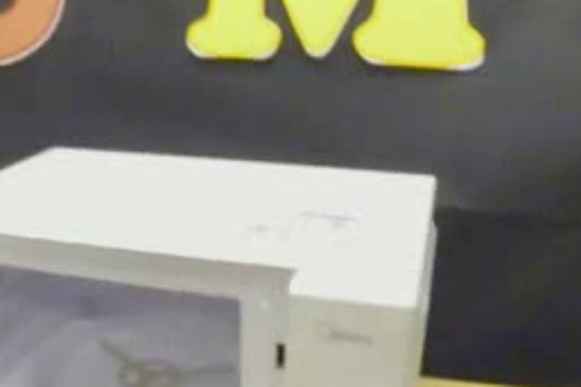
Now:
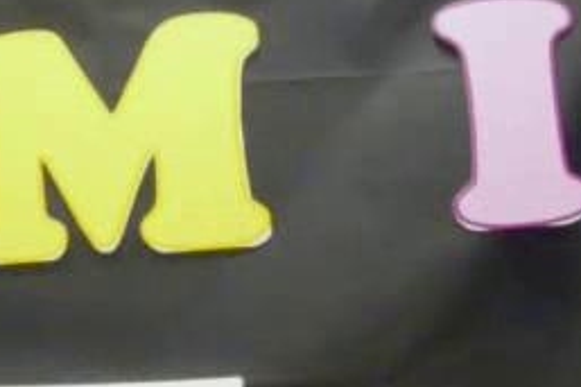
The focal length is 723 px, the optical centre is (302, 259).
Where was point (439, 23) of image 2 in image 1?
out of view
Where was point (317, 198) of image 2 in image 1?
[532, 34]
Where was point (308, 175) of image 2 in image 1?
[525, 12]
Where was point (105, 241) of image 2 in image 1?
[317, 45]
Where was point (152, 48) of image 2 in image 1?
out of view
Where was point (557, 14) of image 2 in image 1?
out of view
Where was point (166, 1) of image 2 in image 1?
out of view
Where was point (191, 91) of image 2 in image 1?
out of view
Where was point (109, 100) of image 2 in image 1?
out of view
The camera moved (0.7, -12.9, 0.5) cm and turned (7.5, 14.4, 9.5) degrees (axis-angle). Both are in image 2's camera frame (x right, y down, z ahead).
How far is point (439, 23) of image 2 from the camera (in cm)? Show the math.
Match in image 1: out of view, so can't triangulate
Depth by eye ≈ 77.6 cm
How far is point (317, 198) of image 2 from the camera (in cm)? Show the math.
Match in image 1: (532, 34)
Lens distortion: too large to triangulate
Depth by eye ≈ 82.4 cm
